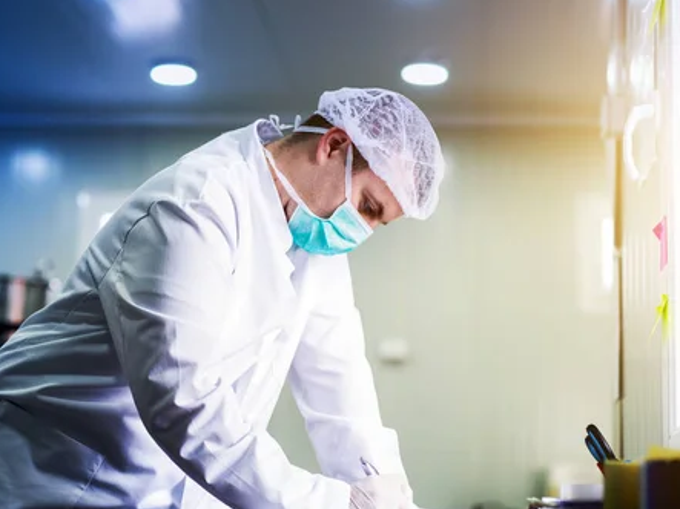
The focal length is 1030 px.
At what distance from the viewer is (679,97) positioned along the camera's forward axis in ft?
5.15

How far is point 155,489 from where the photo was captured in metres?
1.33

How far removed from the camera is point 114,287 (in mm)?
1232

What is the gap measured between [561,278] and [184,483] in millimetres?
2852

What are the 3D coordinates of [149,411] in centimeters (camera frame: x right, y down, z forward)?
(-21, 18, 114)

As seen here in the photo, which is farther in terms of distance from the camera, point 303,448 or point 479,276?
point 479,276

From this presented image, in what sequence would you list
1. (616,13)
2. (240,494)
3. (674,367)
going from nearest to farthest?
1. (240,494)
2. (674,367)
3. (616,13)

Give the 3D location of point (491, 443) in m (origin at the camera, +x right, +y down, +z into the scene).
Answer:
(0.58, 0.72, 3.96)

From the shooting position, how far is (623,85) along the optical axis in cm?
226

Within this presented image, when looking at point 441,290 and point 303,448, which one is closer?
point 303,448

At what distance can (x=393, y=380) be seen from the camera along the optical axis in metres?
3.86

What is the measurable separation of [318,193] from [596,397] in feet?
8.83

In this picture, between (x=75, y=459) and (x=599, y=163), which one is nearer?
(x=75, y=459)

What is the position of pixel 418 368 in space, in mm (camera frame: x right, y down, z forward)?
(311, 455, 4122)

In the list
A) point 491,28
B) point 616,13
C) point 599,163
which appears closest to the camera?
point 616,13

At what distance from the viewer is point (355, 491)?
1.27m

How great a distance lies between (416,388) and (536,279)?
631 mm

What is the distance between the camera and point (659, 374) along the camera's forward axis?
1.72 metres

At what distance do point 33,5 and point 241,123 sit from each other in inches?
27.4

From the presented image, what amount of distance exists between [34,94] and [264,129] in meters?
1.98

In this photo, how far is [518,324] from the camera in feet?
13.2

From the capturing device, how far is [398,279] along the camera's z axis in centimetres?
352

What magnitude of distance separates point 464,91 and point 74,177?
179cm
